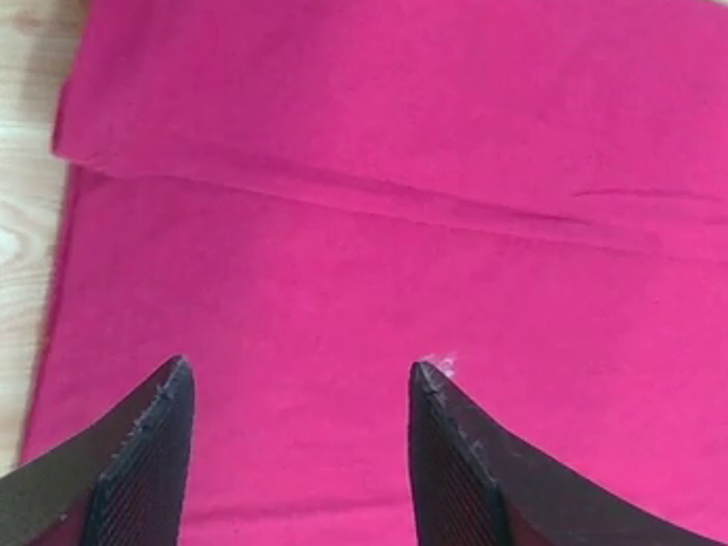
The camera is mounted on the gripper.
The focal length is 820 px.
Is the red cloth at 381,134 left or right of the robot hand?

right

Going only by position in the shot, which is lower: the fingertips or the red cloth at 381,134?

the fingertips

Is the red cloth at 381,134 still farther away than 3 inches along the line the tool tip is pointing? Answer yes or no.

yes

